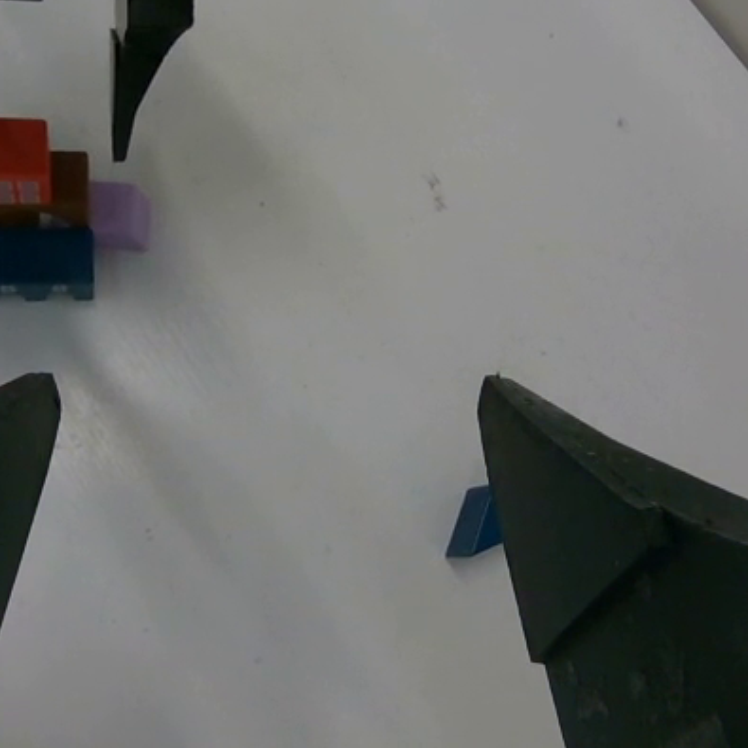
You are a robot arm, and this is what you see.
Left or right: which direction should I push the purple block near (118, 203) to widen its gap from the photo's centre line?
left
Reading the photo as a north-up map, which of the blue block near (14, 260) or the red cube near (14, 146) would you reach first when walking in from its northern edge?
the red cube
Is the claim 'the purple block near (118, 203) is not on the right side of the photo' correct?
yes
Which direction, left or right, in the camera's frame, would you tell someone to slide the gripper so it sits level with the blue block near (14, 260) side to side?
left
